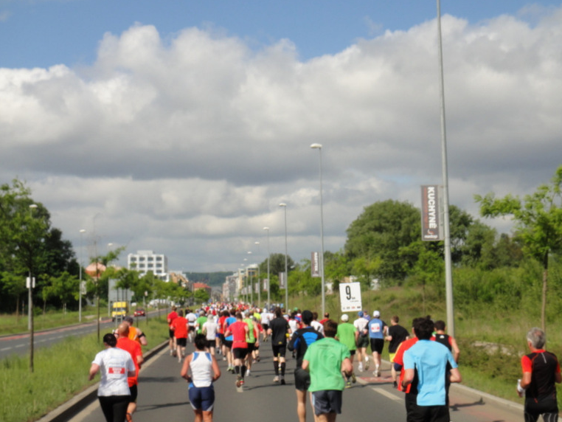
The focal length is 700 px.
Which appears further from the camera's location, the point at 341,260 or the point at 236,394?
the point at 341,260

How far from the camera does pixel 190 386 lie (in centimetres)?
909

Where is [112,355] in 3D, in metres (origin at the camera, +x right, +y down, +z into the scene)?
(-2.02, 1.74, 8.42)

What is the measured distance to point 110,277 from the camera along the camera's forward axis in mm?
43177

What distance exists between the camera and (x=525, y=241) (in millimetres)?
18434

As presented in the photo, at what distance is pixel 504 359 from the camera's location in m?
16.4

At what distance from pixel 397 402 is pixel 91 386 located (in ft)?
21.0

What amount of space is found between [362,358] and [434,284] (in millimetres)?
26801

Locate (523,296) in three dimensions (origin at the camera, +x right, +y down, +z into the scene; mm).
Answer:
(14014, 4972, 40484)

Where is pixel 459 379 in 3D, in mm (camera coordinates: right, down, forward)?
(1780, 1678, 6969)

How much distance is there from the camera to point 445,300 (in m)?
47.0

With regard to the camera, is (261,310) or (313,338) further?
(261,310)

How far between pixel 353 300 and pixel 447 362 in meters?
21.8

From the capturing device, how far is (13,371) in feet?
52.9

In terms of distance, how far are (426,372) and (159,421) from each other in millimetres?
5709

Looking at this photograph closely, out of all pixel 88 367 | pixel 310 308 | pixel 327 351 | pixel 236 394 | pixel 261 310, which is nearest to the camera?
pixel 327 351

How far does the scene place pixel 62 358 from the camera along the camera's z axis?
773 inches

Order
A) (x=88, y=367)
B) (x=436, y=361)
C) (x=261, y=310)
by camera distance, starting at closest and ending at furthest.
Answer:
1. (x=436, y=361)
2. (x=88, y=367)
3. (x=261, y=310)

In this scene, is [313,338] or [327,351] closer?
[327,351]

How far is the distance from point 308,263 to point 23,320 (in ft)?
93.5

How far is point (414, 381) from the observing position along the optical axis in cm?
691

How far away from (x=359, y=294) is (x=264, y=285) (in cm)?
4968

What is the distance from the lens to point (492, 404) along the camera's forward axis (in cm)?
1255
